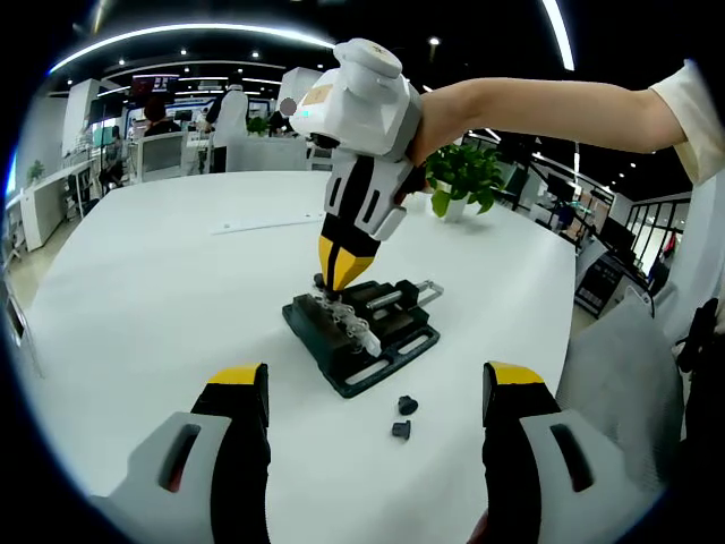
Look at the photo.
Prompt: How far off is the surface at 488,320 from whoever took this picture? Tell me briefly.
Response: 13.7 in from the camera.

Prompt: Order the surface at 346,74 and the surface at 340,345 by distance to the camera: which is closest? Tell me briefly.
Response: The surface at 346,74, it seems.

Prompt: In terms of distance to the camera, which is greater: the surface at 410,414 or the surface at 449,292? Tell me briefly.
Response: Probably the surface at 449,292.

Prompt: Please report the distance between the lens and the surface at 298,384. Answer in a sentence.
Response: That's 7.7 in.

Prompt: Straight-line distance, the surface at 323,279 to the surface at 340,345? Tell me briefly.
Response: Looks like 2.7 in.

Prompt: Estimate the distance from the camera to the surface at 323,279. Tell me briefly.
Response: 9.1 in or so.

